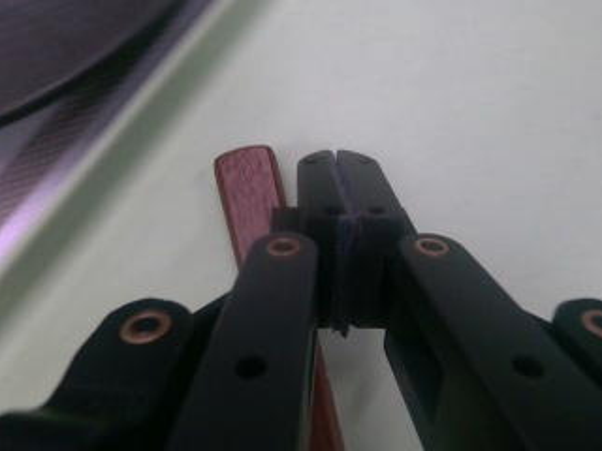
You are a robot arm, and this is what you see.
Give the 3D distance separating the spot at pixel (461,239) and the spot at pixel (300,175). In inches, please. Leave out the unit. 2.0
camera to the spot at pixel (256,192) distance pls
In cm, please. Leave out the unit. 10.1
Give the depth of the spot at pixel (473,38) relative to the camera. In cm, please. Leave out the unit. 12.4
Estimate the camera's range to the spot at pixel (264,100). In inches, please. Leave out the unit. 4.7
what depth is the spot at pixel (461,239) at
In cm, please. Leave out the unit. 11.3
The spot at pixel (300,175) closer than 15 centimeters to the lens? yes
